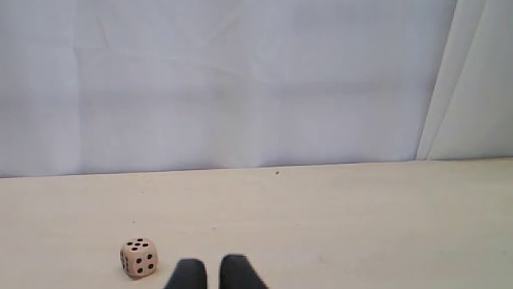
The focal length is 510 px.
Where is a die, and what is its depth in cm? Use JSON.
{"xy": [139, 256], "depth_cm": 48.8}
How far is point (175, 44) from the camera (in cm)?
66.0
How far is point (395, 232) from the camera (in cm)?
55.7
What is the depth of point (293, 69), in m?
0.676
